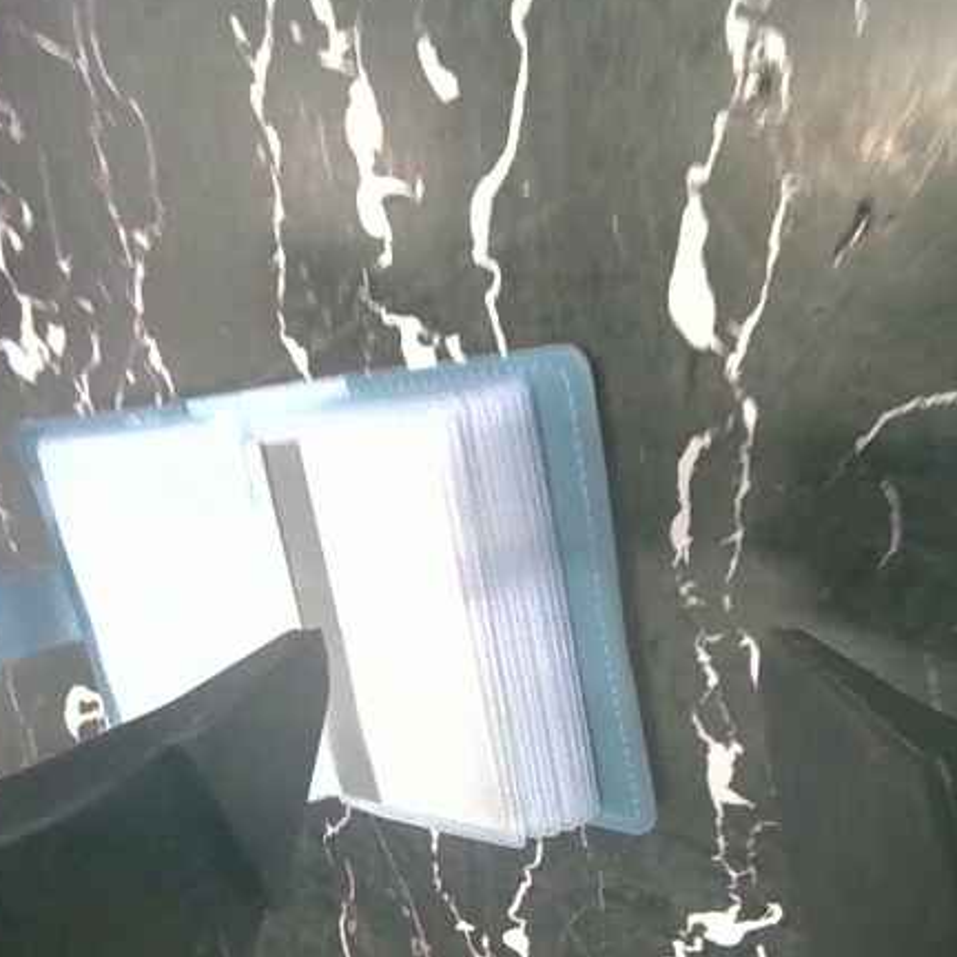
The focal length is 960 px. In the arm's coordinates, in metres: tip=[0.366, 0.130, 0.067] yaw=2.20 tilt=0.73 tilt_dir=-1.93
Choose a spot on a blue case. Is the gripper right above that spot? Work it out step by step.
Blue case: pixel (25, 605)
Spot straight below the gripper: (653, 555)
Error right in the picture ≈ -0.187 m
Error up in the picture ≈ -0.039 m
Picture right, in the arm's axes = (cos(yaw), sin(yaw)) = (cos(2.20), sin(2.20)) = (-0.589, 0.808)
Picture up, in the arm's axes = (-sin(yaw), cos(yaw)) = (-0.808, -0.589)
Move = error right * picture right + error up * picture up = -0.187 * (-0.589, 0.808) + (-0.039) * (-0.808, -0.589) = (0.142, -0.128) m
New position = tip + move = (0.366, 0.130) + (0.142, -0.128) = (0.508, 0.002) m
Length of the move = sqrt(0.142^2 + (-0.128)^2) = 0.191 m
Lined up (within 0.02 m)? 0.191 >= 0.02, so no
